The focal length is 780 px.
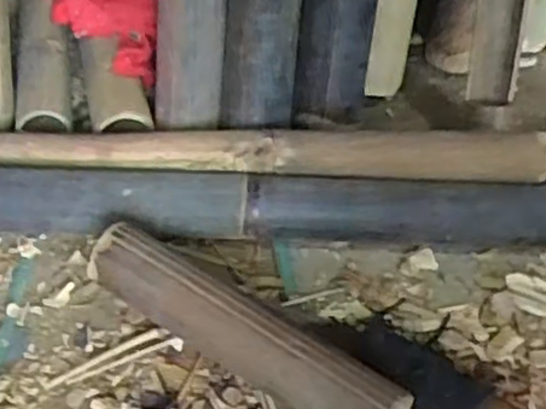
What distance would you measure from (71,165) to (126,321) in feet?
0.499

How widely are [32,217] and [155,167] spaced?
113mm

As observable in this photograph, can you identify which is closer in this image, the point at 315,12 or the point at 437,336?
the point at 437,336

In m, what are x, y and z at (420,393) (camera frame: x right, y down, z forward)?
(0.104, 0.134, 0.553)

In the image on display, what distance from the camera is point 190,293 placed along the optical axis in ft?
1.864

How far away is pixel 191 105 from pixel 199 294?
21.6 centimetres

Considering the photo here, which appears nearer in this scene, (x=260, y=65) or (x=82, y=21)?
(x=260, y=65)

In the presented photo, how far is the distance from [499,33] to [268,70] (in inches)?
9.41

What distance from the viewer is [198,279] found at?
57.5 cm

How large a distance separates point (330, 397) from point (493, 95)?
0.385m

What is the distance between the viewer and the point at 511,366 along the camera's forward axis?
0.608 metres

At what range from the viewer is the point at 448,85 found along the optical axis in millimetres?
867

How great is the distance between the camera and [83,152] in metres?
0.679

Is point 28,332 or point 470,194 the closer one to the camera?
point 28,332

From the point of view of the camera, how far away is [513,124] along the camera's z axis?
0.790 metres

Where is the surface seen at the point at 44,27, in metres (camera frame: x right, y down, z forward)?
(-0.235, -0.182, 0.802)

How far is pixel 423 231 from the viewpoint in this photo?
663 mm

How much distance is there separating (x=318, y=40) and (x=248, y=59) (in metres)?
0.091

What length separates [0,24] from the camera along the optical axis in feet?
2.345

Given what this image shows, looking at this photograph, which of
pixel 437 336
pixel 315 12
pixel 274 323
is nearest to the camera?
pixel 274 323

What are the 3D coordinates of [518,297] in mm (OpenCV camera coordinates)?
(200, 76, 650)

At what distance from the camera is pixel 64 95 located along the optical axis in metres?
0.770

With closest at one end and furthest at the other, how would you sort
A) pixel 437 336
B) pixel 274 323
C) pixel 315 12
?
1. pixel 274 323
2. pixel 437 336
3. pixel 315 12
